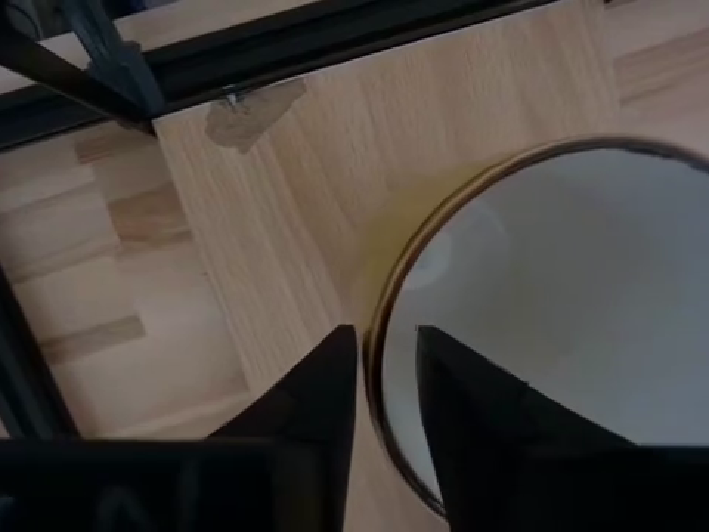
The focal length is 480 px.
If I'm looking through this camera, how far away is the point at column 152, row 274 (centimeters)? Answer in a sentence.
The point at column 152, row 274 lies at roughly 24.8 cm from the camera.
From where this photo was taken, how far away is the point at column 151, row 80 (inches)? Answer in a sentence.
The distance from the camera to the point at column 151, row 80 is 8.3 in.
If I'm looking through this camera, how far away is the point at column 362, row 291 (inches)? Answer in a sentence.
The camera sees the point at column 362, row 291 at a depth of 8.8 in.
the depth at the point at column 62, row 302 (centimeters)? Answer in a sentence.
In this image, the depth of the point at column 62, row 302 is roughly 24.5 cm.
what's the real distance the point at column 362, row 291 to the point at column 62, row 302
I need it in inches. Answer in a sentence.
A straight line from the point at column 362, row 291 to the point at column 62, row 302 would be 6.2 in long.
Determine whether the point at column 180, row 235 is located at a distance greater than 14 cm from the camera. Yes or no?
Yes
